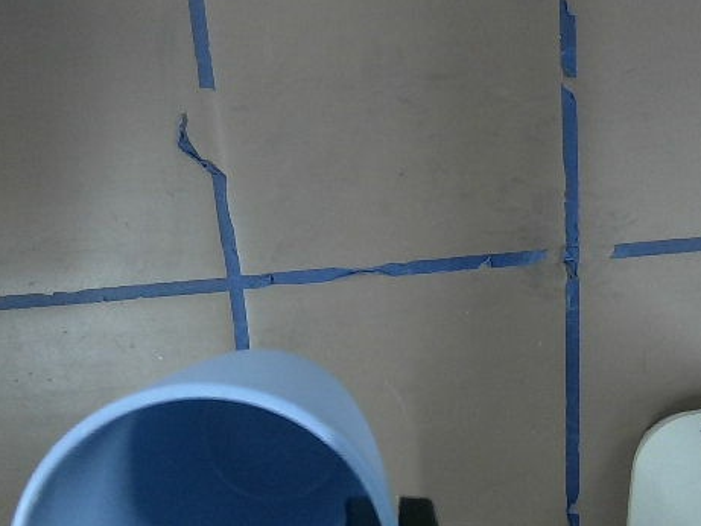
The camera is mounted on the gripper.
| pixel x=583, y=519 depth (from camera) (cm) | 54 |
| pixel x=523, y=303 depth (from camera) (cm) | 50 |
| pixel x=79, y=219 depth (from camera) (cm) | 49 |
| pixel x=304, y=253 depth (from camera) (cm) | 49 |
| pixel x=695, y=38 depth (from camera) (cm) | 46 |
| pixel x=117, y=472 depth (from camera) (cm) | 19 |
